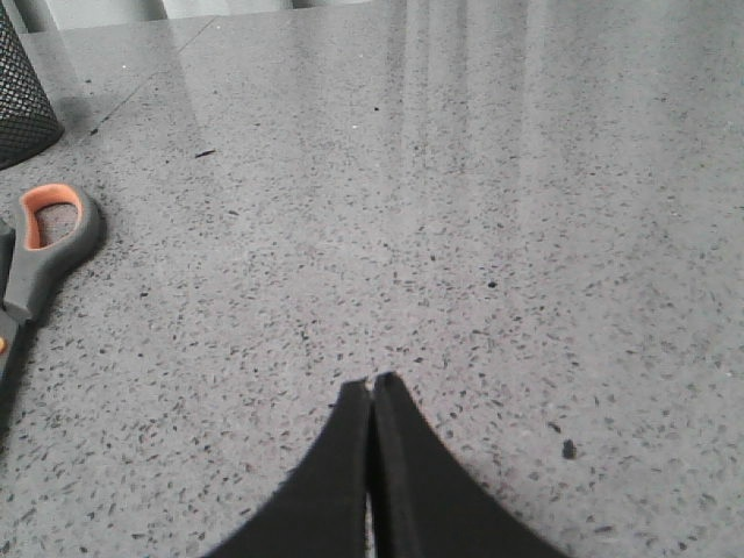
Does reaching the bin seen at (21,105) mean moving the hand left or right?
A) left B) right
A
What is the depth gap between the gripper fingertips and the bin seen at (21,105), along the approach direction only?
A) 0.49m B) 1.83m C) 0.95m D) 0.25m
D
In the wrist image, what vertical offset does the bin seen at (21,105) have from the end effector's pointing axis?
A) 0.04m up B) 0.04m down
A
